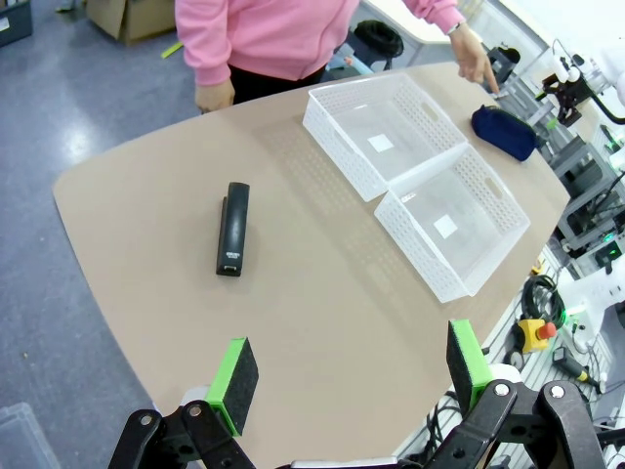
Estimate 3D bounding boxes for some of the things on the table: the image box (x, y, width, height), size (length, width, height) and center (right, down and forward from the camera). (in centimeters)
1. black stapler: [216, 182, 34, 95]; [11.2, 3.3, 6.0]; [-10.6, -0.3, 45.4] cm

